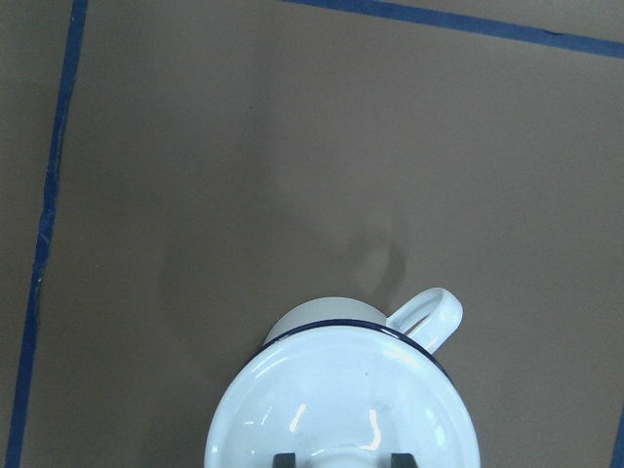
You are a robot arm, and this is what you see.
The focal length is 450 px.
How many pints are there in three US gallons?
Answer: There are 24 US pints in three US gallons.
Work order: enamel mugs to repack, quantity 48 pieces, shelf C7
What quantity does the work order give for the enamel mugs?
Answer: The work order gives a quantity of 48 pieces.
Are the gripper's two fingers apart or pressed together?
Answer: Apart, so it's open
Between the round white knobbed lid seen at x=340, y=401 and pixel x=190, y=104, which is at greater depth?
Answer: Pixel x=190, y=104
Less than 23 centimetres from the camera: is that where pixel x=391, y=312 is?
Answer: No
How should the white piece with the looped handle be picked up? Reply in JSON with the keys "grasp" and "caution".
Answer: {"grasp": "close the fingers around the looped handle", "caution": "keep it level and grip gently, as the glossy surface may be slippery"}
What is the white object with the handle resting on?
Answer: A plain grey-brown surface
